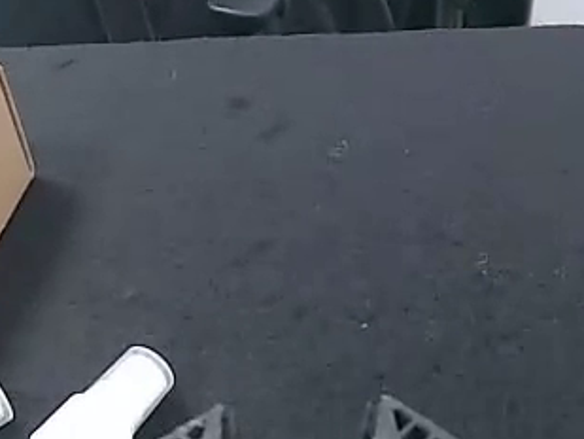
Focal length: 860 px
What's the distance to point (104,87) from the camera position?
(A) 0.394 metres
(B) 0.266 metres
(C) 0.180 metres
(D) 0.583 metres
A
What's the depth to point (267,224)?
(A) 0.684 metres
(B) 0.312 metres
B
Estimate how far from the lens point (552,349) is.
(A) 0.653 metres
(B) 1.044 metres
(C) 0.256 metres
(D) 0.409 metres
C
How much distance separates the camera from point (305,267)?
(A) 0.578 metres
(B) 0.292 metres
B
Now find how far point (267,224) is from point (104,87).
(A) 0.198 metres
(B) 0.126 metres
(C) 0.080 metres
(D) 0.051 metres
B
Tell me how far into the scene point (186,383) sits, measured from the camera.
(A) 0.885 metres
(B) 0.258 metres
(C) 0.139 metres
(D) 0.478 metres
B
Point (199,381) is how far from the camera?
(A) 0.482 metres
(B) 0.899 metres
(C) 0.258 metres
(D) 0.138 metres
C
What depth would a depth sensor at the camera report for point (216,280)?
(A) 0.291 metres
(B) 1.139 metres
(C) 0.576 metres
A
